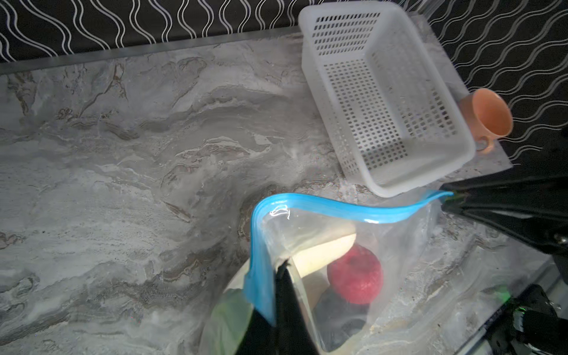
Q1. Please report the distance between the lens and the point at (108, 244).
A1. Approximately 29.1 cm.

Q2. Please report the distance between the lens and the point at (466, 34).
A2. Approximately 59.9 cm.

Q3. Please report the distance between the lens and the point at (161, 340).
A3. Approximately 27.7 cm.

